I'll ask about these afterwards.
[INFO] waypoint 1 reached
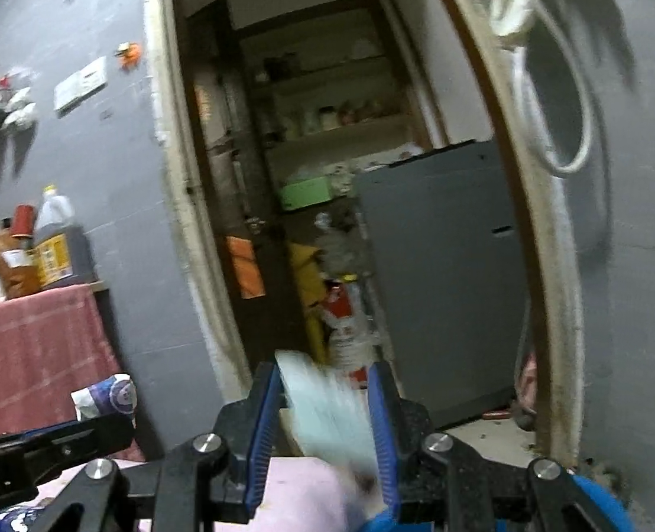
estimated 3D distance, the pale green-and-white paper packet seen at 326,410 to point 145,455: 88.0 cm
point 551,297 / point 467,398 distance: 52.9 cm
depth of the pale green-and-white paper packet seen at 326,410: 11.1 cm
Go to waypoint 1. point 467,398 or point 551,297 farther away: point 467,398
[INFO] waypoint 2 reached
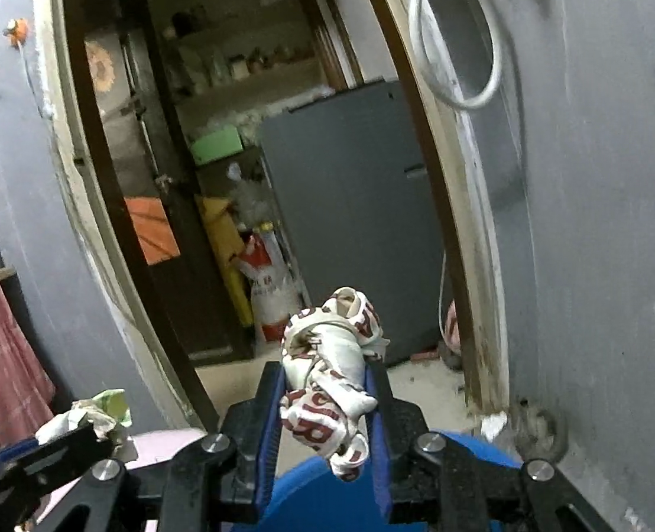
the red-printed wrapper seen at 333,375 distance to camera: 10.3 cm
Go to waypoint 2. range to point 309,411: 9.5 cm
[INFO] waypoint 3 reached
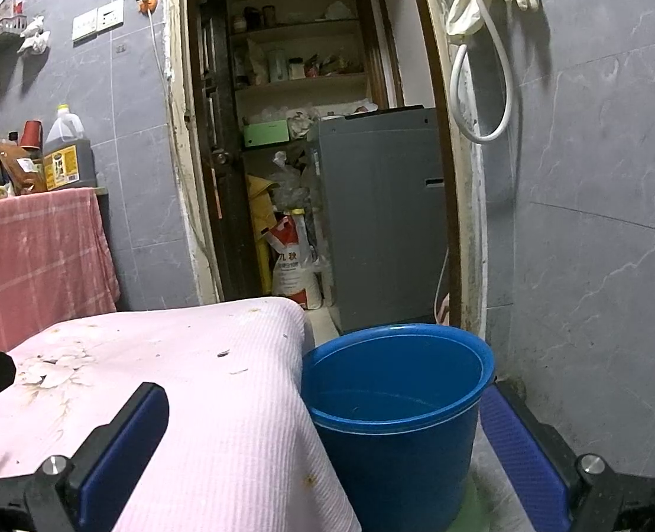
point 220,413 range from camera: 25.3 cm
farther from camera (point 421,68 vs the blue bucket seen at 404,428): point 421,68
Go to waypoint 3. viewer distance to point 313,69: 197.4 cm
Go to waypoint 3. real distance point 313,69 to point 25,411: 219.7 cm
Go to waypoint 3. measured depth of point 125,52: 73.5 cm
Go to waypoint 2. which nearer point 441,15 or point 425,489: point 425,489
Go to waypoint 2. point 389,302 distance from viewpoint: 108.8 cm
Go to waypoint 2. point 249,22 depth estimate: 163.1 cm
